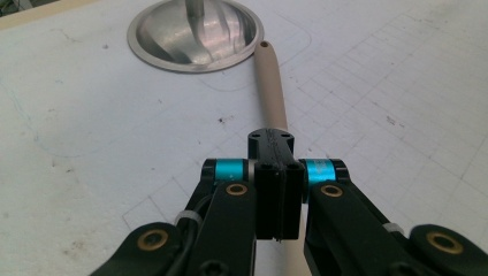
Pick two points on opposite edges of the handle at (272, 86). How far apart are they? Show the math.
Real size ~ 2.1 cm
Opposite edges: (257, 88), (281, 85)
Size in pixels = sqrt((281 - 257)**2 + (88 - 85)**2) = 24 px
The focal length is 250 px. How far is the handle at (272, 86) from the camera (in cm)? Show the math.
Distance from the camera = focal length * real size / size in pixels = 250 * 2.1 / 24 = 21.9 cm
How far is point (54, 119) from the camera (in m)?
0.20
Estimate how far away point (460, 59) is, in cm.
27.2
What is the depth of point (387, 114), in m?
0.22
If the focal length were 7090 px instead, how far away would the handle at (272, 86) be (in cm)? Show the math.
Distance from the camera = focal length * real size / size in pixels = 7090 * 2.1 / 24 = 620.4 cm
